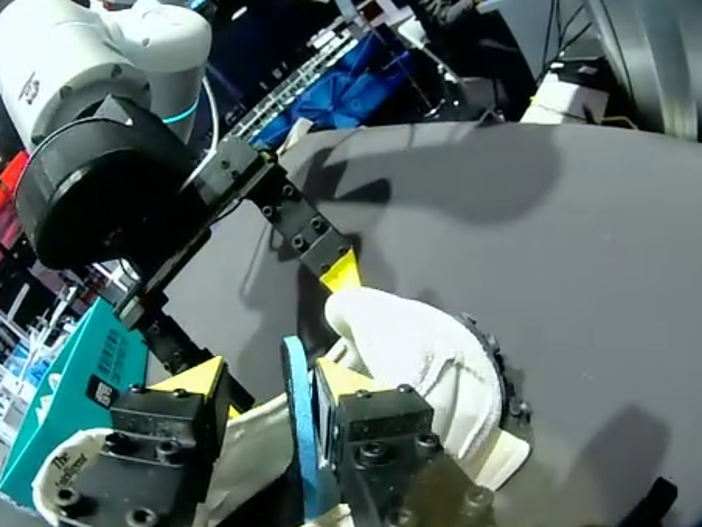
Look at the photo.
> How far away does the surface at (236, 6) sit from the point where this was shot (inches)? No need to be exact. Format: JSON
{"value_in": 73}
> Camera distance of the white shoe at (421, 353) (inches)? No need to be exact. Format: JSON
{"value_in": 4}
> Guess how far the surface at (90, 83) is from the lens. (Unit: inches) No need to be exact. Format: JSON
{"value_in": 5}
> dist the white shoe at (421, 353) to the surface at (244, 14) (inches)? No need to be exact. Format: JSON
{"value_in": 109}
> Which has the larger depth value, the surface at (39, 313) or the surface at (126, 48)? Format: JSON
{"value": "surface at (39, 313)"}
